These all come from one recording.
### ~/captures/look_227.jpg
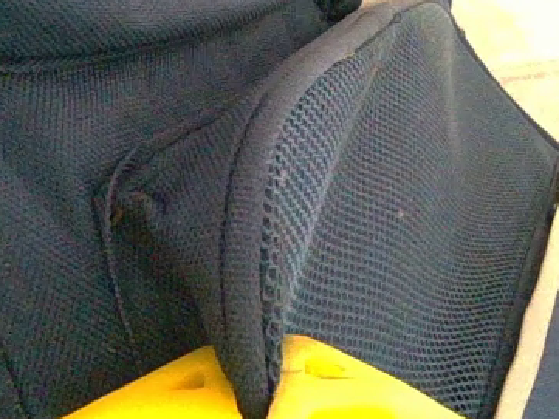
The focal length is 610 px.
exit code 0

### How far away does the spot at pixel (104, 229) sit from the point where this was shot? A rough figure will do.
About 4 inches.

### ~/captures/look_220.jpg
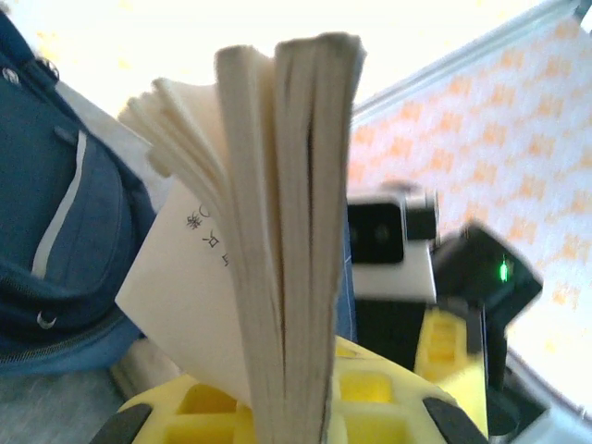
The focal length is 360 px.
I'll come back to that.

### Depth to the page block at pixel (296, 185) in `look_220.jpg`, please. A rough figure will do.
About 2 inches.

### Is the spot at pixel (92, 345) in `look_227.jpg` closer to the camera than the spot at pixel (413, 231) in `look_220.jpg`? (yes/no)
Yes.

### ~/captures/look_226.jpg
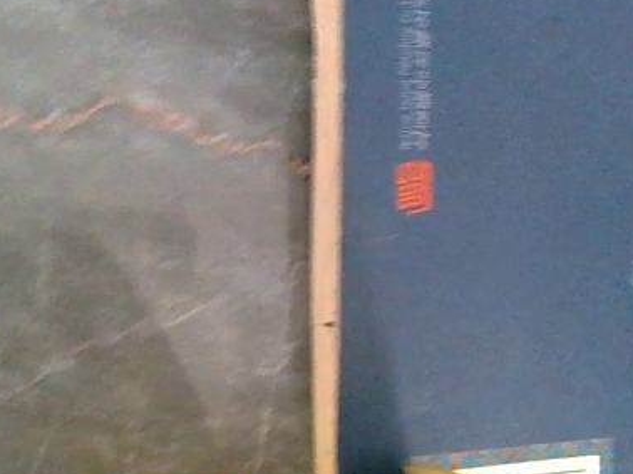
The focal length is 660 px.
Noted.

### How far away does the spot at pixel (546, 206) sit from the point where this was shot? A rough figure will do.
About 4 inches.

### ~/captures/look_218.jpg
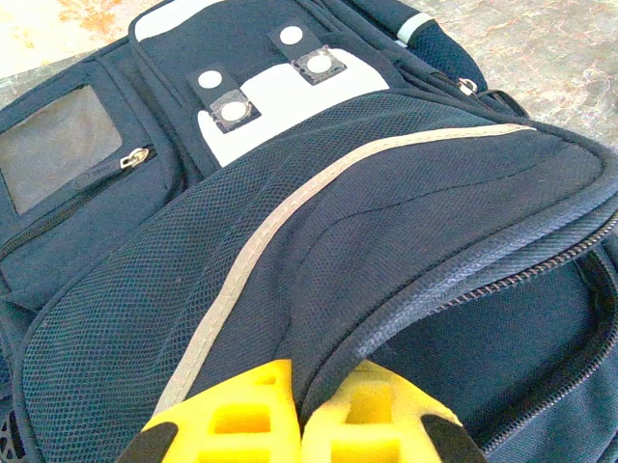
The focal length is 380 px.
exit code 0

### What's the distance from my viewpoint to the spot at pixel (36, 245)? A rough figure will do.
About 8 inches.

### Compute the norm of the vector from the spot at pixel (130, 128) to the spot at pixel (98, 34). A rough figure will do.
About 9 inches.

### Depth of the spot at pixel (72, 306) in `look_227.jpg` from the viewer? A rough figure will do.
About 4 inches.

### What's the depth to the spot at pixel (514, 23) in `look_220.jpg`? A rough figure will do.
About 31 inches.

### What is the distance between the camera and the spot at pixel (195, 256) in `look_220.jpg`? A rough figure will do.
About 3 inches.

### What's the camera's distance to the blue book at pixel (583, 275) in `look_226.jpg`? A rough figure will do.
About 4 inches.

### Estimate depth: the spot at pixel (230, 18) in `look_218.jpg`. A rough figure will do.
About 10 inches.

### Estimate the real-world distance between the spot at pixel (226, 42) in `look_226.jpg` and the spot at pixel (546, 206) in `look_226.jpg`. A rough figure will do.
About 2 inches.

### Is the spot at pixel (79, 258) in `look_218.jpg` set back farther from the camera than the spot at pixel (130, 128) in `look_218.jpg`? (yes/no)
No.

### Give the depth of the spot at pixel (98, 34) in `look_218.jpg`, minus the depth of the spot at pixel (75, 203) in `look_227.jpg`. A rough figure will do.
11 inches.

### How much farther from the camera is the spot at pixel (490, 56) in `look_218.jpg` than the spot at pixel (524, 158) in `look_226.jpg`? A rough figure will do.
9 inches.

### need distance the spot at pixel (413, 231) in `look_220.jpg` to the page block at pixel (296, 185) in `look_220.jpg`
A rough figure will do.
About 7 inches.

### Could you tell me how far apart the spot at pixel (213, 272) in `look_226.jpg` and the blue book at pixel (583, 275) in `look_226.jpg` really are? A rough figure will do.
About 2 inches.

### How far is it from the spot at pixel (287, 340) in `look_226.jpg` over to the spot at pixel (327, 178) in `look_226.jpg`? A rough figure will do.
About 1 inch.

